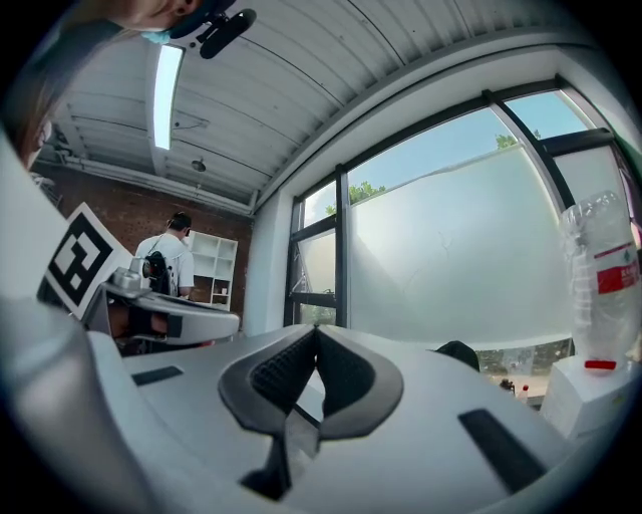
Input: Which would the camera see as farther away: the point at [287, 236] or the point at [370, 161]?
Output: the point at [287, 236]
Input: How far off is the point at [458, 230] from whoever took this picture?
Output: 2.5 ft
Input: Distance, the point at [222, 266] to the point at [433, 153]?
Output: 9.6 ft
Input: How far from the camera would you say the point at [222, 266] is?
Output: 7.1 ft
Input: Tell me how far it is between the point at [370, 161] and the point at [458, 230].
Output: 3.6 ft
